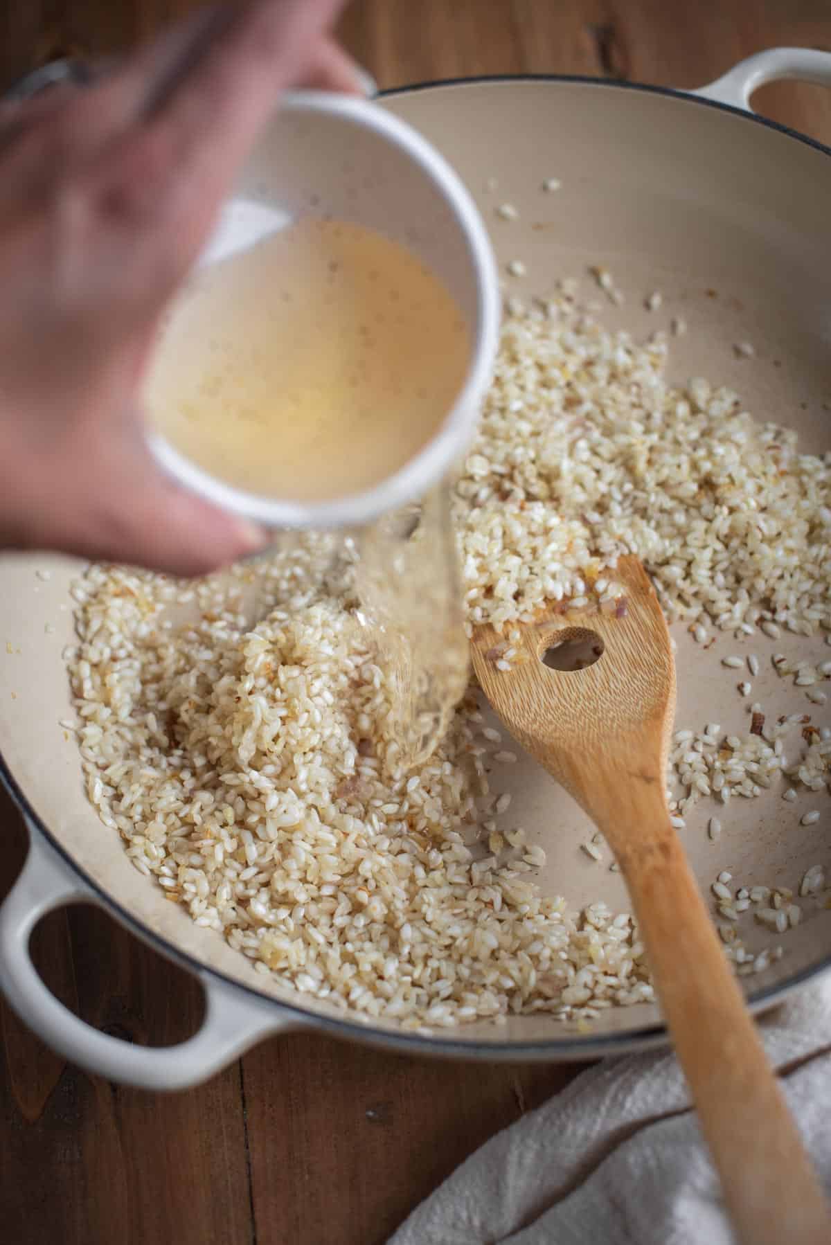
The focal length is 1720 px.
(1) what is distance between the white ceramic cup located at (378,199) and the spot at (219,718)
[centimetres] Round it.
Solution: 16 cm
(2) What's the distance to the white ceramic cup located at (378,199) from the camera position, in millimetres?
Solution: 377 mm
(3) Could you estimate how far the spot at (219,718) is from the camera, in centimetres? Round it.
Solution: 47 cm
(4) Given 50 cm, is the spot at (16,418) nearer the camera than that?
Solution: yes
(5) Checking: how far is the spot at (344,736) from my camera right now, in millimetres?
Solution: 470 mm
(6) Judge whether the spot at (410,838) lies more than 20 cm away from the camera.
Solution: yes
